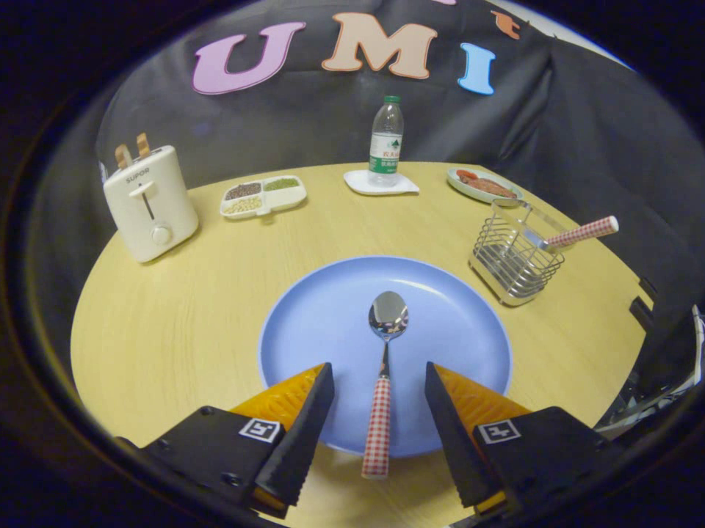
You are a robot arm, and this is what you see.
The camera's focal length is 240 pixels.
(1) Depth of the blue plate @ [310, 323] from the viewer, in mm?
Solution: 209 millimetres
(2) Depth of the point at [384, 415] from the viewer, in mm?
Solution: 114 millimetres
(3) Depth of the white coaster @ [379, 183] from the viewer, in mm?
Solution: 474 millimetres
